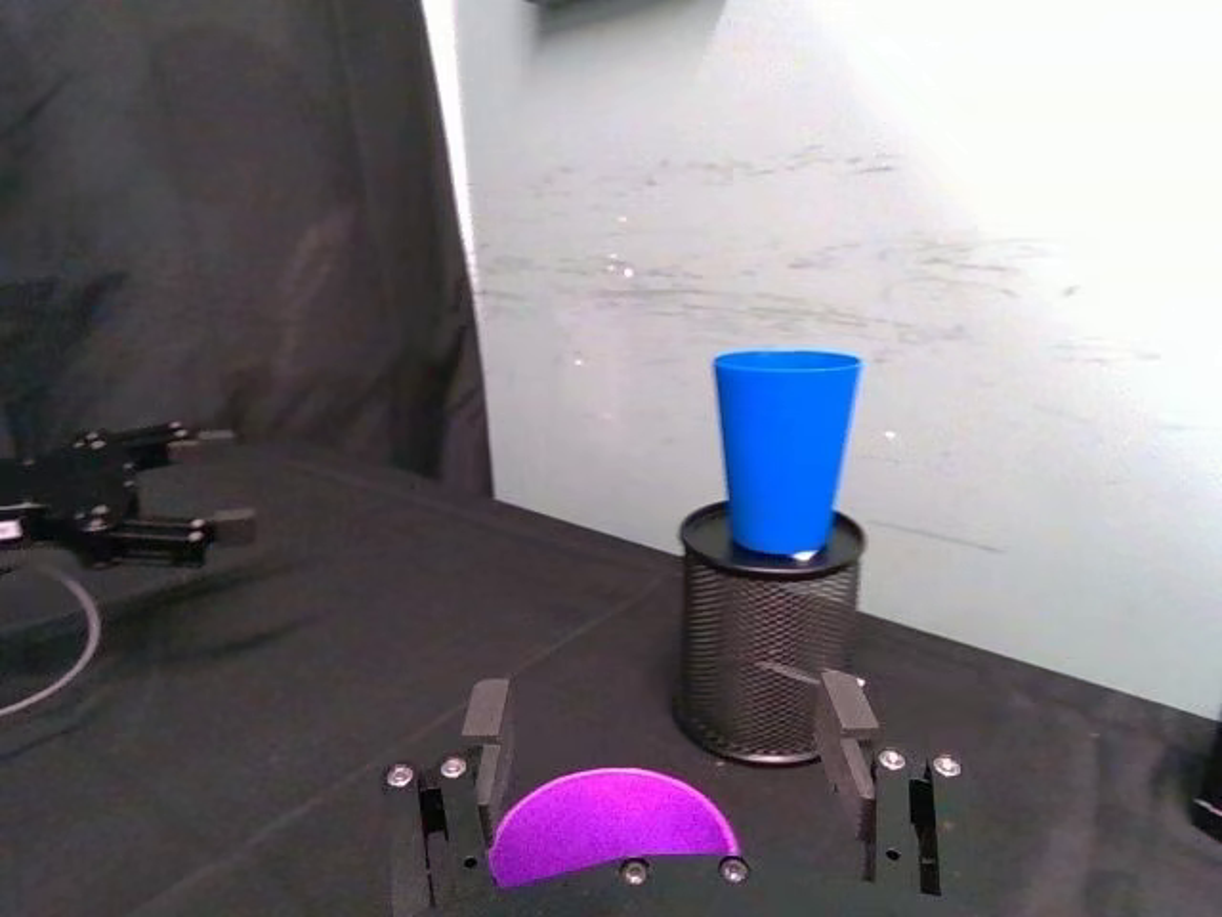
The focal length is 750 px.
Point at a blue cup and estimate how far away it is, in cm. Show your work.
Position in the image: (787, 400)
Edges: (724, 453), (842, 453)
Span in pixels = 842 - 724 = 118 px
True span ≈ 4.9 cm
Depth = focal length * true span / span in pixels = 750 * 4.9 / 118 = 31.1 cm
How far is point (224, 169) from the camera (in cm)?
81.4
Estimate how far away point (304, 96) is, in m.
0.854
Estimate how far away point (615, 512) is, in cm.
98.9
